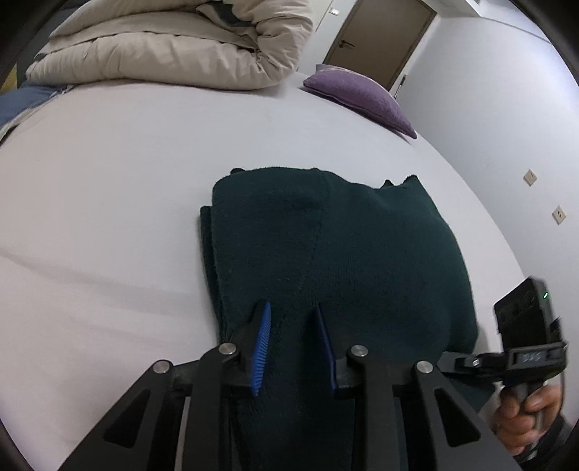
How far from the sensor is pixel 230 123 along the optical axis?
25.6 centimetres

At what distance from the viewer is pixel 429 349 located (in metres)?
0.125

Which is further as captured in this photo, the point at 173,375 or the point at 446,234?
the point at 446,234

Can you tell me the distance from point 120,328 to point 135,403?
0.060 meters

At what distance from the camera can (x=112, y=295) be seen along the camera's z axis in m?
0.096

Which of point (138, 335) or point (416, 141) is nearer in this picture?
point (138, 335)

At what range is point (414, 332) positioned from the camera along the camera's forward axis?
5.13 inches

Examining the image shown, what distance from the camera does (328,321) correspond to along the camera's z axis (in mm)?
103

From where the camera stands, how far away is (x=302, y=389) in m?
0.103

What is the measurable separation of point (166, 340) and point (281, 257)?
0.082 metres

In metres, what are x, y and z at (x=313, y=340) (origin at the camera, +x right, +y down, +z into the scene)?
(0.013, 0.050, 0.117)

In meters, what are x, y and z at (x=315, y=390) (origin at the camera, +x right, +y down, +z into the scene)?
(0.014, 0.077, 0.104)

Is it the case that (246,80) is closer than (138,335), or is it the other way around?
(138,335)

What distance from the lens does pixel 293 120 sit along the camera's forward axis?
1.094 feet

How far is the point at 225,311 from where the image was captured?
11.1 cm

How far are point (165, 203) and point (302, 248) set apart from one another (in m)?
0.107

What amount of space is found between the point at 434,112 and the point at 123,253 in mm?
2416

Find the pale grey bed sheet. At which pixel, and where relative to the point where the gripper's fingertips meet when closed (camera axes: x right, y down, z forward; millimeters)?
(109, 199), offset (-141, -75, -2)
